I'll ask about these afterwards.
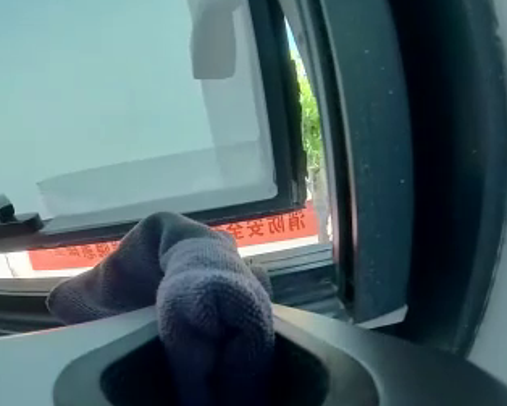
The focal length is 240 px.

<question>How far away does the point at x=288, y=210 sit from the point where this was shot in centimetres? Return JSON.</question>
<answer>{"value_cm": 27.2}</answer>
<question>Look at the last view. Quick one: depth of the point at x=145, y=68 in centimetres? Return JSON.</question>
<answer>{"value_cm": 23.4}</answer>
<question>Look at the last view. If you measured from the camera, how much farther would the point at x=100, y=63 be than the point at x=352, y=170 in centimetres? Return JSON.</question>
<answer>{"value_cm": 13.2}</answer>
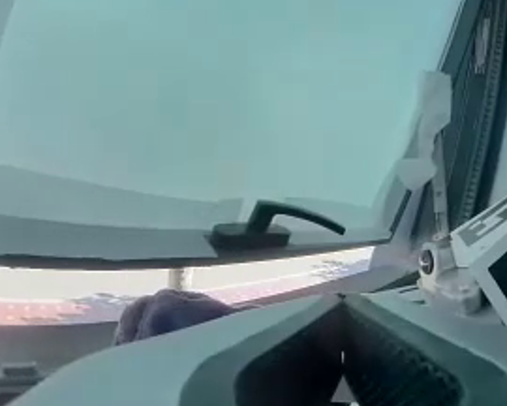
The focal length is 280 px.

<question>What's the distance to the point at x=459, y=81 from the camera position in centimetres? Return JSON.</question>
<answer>{"value_cm": 49.5}</answer>
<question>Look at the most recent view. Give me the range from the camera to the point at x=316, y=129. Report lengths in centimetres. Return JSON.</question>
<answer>{"value_cm": 39.7}</answer>
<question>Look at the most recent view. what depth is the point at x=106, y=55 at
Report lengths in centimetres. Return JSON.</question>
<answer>{"value_cm": 22.5}</answer>
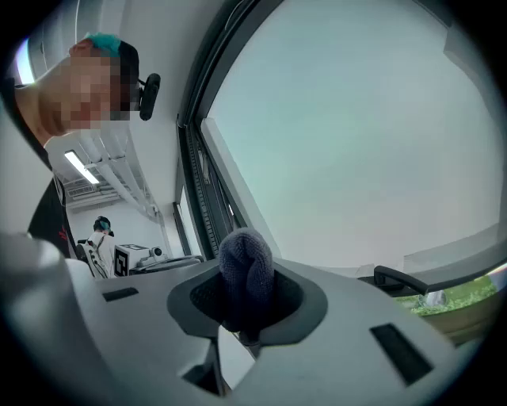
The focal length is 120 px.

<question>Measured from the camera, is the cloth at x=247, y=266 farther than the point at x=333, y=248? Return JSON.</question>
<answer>{"value": false}</answer>
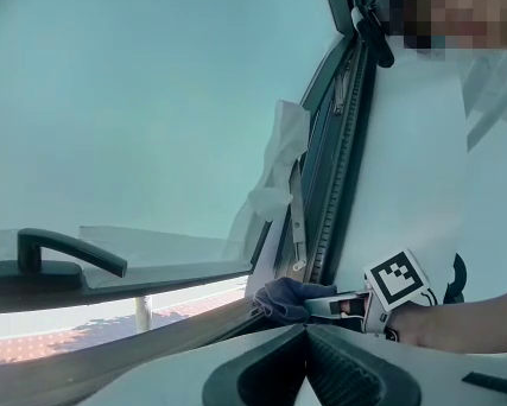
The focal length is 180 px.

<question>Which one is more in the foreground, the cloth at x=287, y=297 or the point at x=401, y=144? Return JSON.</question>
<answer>{"value": "cloth at x=287, y=297"}</answer>
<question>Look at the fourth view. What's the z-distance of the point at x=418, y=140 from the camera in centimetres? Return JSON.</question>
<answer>{"value_cm": 31.5}</answer>
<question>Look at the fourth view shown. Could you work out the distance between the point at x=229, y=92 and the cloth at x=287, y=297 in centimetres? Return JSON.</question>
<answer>{"value_cm": 35.1}</answer>
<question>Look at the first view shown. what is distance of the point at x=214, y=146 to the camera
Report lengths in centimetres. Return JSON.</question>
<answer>{"value_cm": 27.9}</answer>
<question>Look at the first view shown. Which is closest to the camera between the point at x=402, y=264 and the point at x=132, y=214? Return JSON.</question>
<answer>{"value": "point at x=402, y=264"}</answer>
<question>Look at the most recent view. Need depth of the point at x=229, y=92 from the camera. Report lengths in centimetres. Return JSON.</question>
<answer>{"value_cm": 29.4}</answer>
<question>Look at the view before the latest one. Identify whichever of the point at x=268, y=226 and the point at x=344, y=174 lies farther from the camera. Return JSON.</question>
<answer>{"value": "point at x=268, y=226"}</answer>
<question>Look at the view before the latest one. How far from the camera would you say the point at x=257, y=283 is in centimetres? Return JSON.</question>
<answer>{"value_cm": 7.6}</answer>
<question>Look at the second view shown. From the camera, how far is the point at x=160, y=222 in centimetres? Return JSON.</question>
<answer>{"value_cm": 32.8}</answer>
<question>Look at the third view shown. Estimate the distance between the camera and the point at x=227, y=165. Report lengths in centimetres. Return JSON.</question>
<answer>{"value_cm": 46.1}</answer>
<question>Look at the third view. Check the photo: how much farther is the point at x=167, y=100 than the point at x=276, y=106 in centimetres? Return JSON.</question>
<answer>{"value_cm": 14.3}</answer>
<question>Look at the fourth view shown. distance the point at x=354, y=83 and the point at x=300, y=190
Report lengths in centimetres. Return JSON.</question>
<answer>{"value_cm": 33.6}</answer>
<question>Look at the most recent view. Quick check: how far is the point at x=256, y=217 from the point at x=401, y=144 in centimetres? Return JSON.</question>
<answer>{"value_cm": 39.8}</answer>
